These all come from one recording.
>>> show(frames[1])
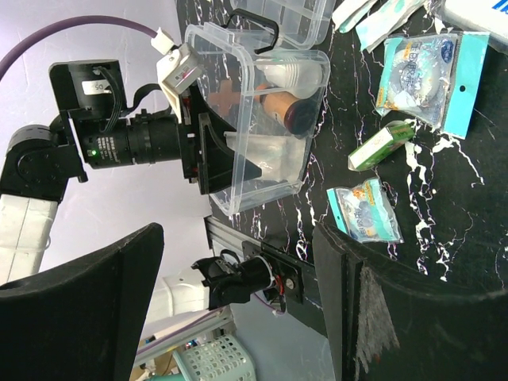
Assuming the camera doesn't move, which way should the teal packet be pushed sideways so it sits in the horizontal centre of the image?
left
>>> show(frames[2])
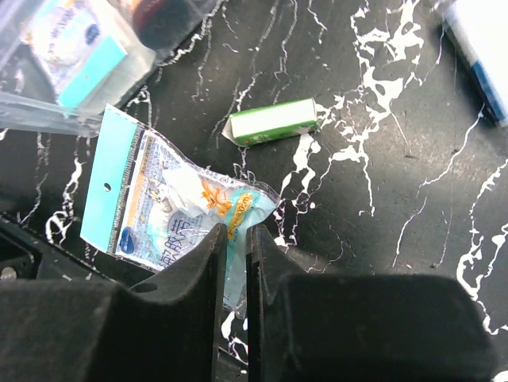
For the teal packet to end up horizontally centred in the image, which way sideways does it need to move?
right
